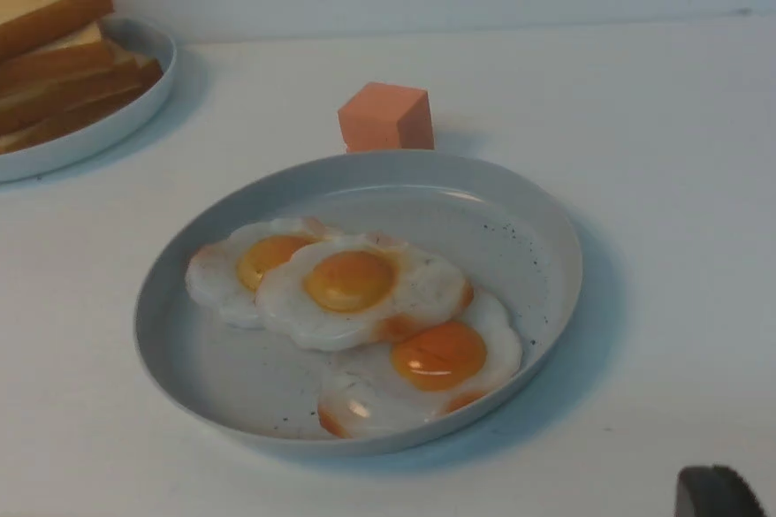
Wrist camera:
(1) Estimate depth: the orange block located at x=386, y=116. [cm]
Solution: 39.8
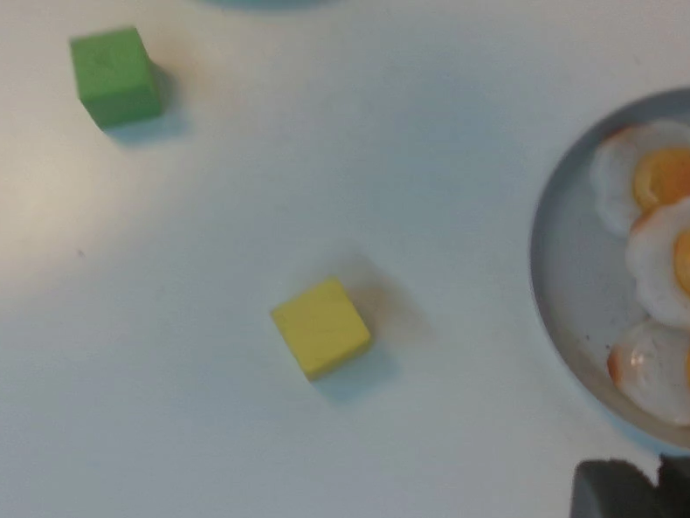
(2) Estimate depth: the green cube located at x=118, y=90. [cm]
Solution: 39.3
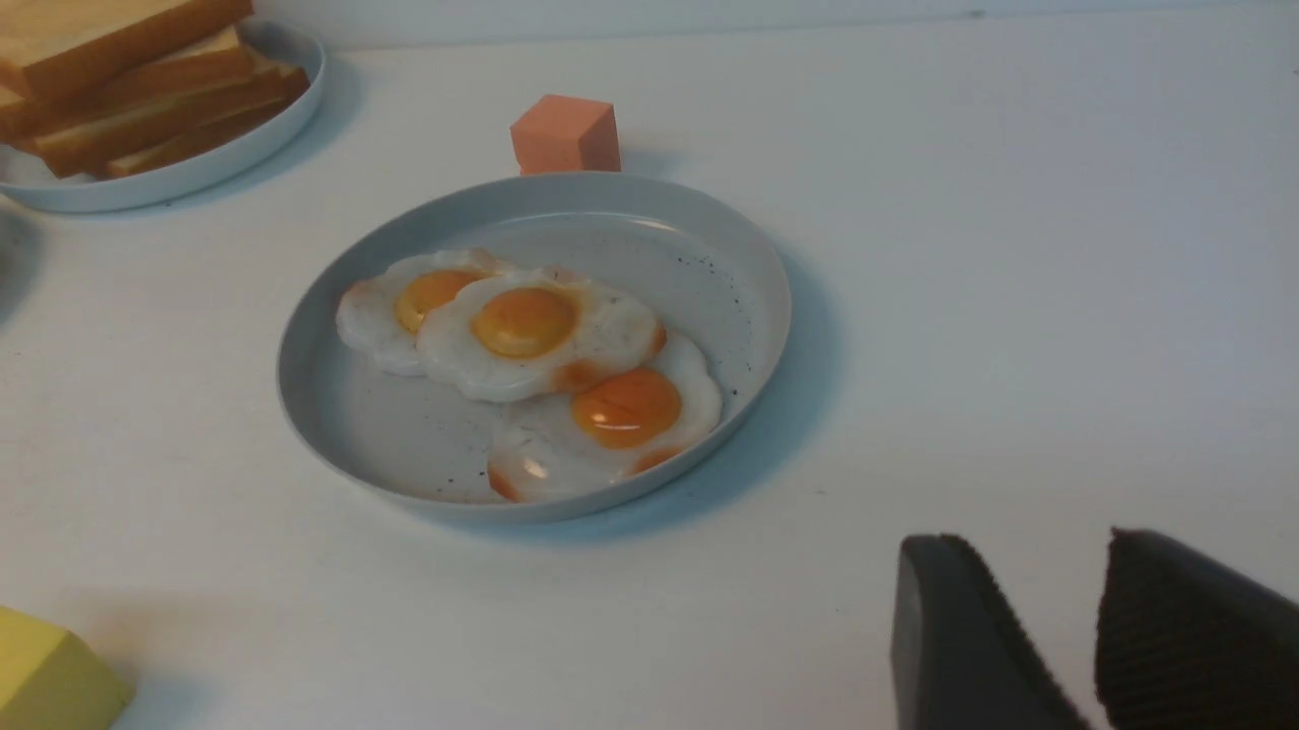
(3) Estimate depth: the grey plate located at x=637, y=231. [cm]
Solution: 39.3
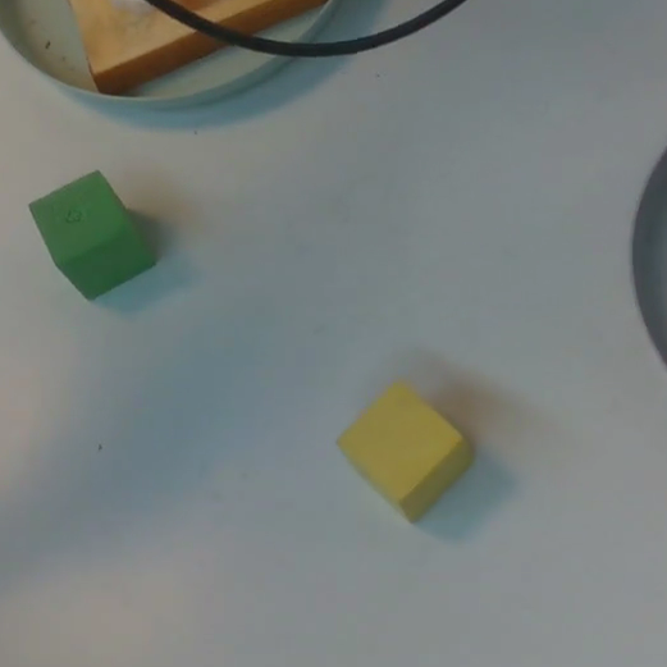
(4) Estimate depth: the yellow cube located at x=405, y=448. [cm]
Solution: 42.7
